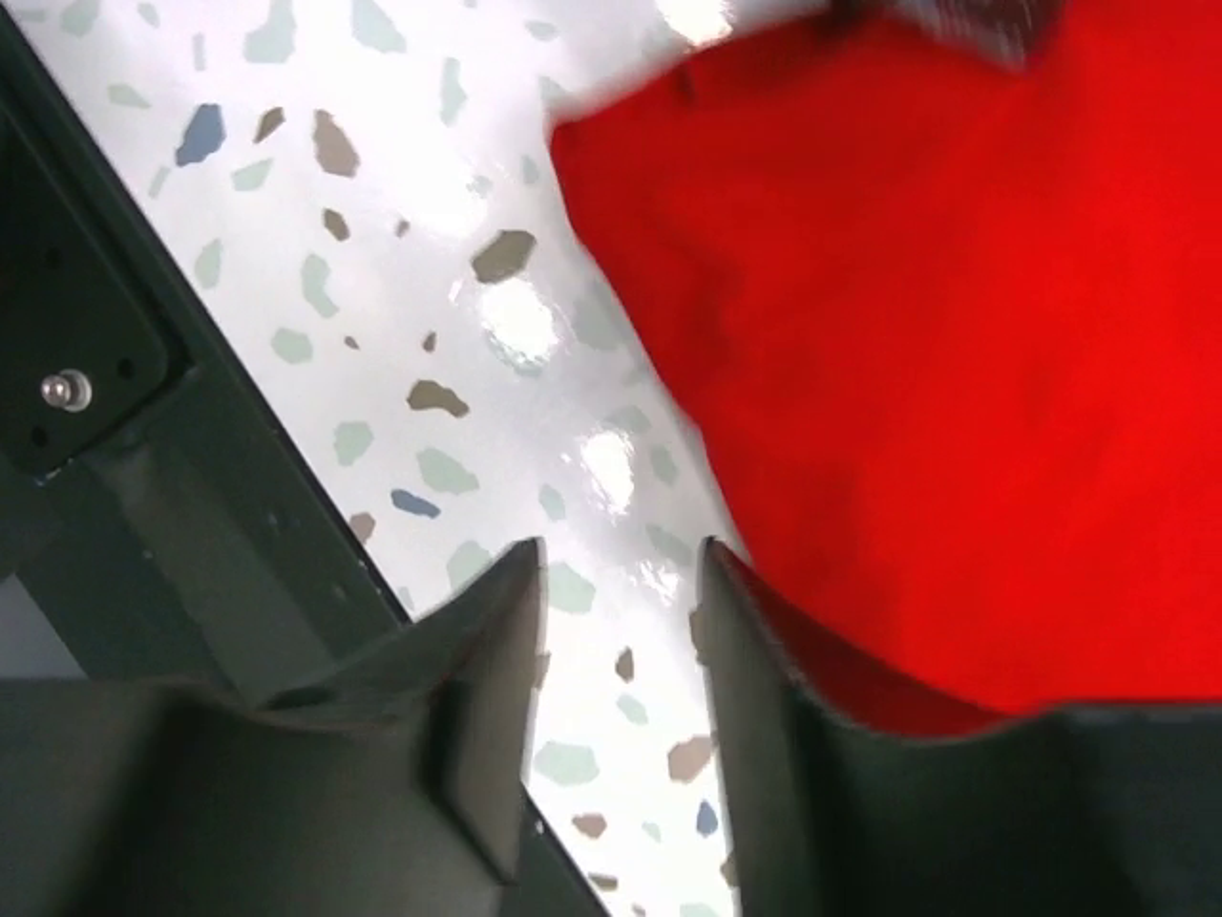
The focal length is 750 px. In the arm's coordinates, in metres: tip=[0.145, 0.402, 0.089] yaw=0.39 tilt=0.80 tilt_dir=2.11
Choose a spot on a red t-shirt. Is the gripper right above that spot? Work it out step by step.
Red t-shirt: pixel (955, 325)
Going straight down, the gripper lands at: (658, 509)
Error right in the picture ≈ 0.077 m
Error up in the picture ≈ 0.051 m
Picture right, in the arm's axes = (cos(yaw), sin(yaw)) = (cos(0.39), sin(0.39)) = (0.925, 0.380)
Picture up, in the arm's axes = (-sin(yaw), cos(yaw)) = (-0.380, 0.925)
Move = error right × picture right + error up × picture up = 0.077 × (0.925, 0.380) + 0.051 × (-0.380, 0.925) = (0.052, 0.076) m
Goal = tip + move = (0.145, 0.402) + (0.052, 0.076) = (0.197, 0.478) m
Distance to move = √(0.052² + 0.076²) = 0.092 m
Lined up (within 0.02 m)? 0.092 ≥ 0.02, so no
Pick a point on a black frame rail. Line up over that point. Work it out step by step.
Black frame rail: pixel (115, 497)
Going straight down, the gripper lands at: (658, 509)
Error right in the picture ≈ -0.179 m
Error up in the picture ≈ 0.000 m
Picture right, in the arm's axes = (cos(yaw), sin(yaw)) = (cos(0.39), sin(0.39)) = (0.925, 0.380)
Picture up, in the arm's axes = (-sin(yaw), cos(yaw)) = (-0.380, 0.925)
Move = error right × picture right + error up × picture up = -0.179 × (0.925, 0.380) + 0.000 × (-0.380, 0.925) = (-0.166, -0.068) m
Goal = tip + move = (0.145, 0.402) + (-0.166, -0.068) = (-0.021, 0.334) m
Distance to move = √((-0.166)² + (-0.068)²) = 0.179 m
Already lined up (within 0.02 m)? 0.179 ≥ 0.02, so no
